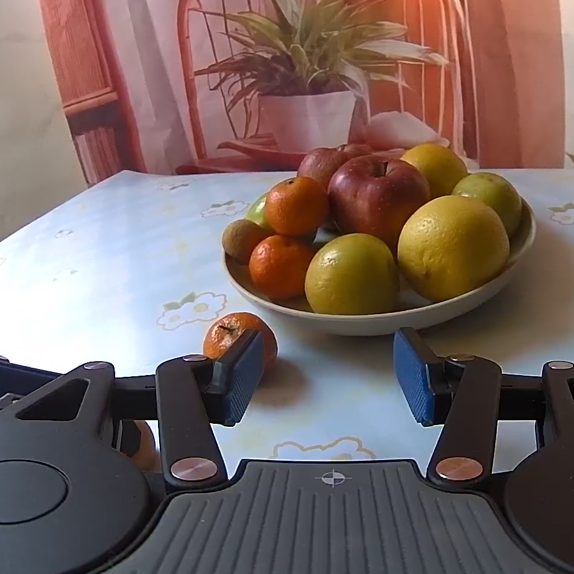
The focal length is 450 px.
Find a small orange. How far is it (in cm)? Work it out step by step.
Location: (296, 205)
Endpoints: (264, 206), (328, 206)
Size in pixels = 328 - 264 = 64 px
Actual size: about 3.7 cm
Depth = focal length * actual size / size in pixels = 450 * 3.7 / 64 = 26.0 cm
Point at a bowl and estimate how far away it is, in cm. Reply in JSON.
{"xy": [420, 315], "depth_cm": 19.7}
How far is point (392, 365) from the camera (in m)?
0.206
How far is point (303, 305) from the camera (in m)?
0.250
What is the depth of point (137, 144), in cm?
71.4
